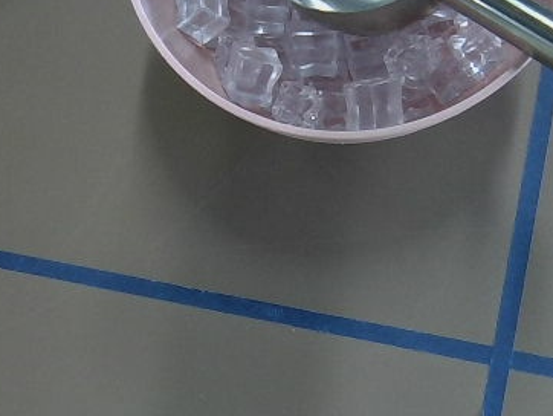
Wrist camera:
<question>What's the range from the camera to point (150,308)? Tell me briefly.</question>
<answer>38.6cm from the camera.</answer>
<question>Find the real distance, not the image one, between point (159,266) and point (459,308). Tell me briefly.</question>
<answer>Around 16.3cm, point to point.</answer>
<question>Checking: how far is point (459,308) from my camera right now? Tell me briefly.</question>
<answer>Estimated at 37.0cm.</answer>
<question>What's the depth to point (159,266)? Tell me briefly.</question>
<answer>It's about 38.9cm away.</answer>
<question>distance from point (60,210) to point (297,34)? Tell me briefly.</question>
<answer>Approximately 16.5cm.</answer>
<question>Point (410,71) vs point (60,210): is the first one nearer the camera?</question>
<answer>Yep</answer>
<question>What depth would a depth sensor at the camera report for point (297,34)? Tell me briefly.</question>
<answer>About 35.1cm.</answer>
